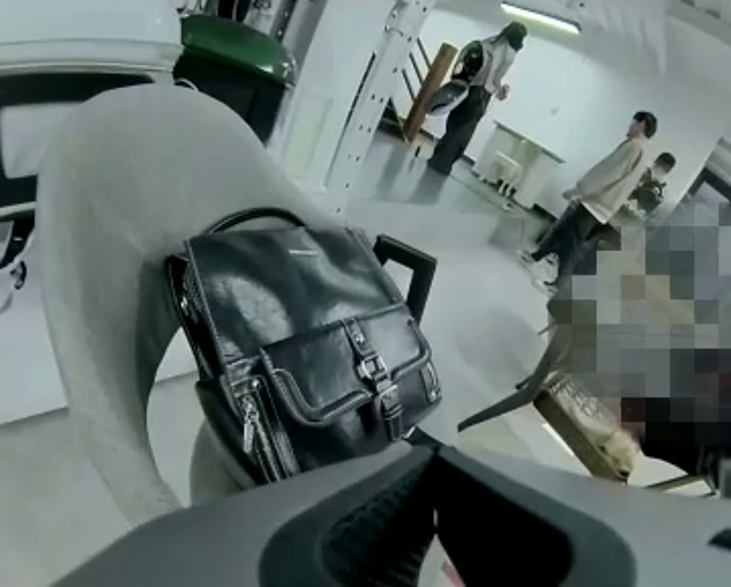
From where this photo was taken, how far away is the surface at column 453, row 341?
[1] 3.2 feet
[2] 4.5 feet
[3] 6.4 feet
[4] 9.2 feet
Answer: [2] 4.5 feet
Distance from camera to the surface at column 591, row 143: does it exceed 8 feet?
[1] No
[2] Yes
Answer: [2] Yes
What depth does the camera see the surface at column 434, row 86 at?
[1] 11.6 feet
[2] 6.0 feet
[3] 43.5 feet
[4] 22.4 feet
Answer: [1] 11.6 feet
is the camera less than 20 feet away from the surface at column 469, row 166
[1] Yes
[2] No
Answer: [1] Yes
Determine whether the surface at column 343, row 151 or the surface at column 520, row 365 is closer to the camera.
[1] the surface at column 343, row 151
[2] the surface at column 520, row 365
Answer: [1] the surface at column 343, row 151
